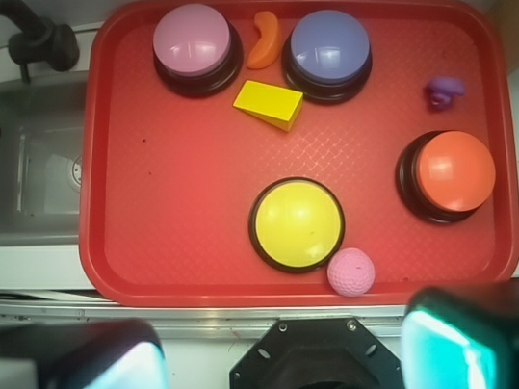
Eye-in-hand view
Suppose a tracker confused the two and placed the blue button seen at (x=328, y=49) at the orange button seen at (x=454, y=171)'s location. In the image, is its error toward the left or right?
right
As a shutter curtain closes across the frame starting from the left, which is hidden last, the orange button seen at (x=454, y=171) or the small yellow wedge block seen at (x=270, y=102)?
the orange button
Trimming the image upward from its lower edge, which of the pink ball or the small yellow wedge block seen at (x=270, y=102) is the first to be trimmed off?
the pink ball
If you slide a card upward over the picture from the bottom, which of the blue button seen at (x=328, y=49) or the orange button seen at (x=454, y=171) disappears sooner?
the orange button
If you kept only the pixel columns with index below width / 2, would the pink ball still be visible?
no
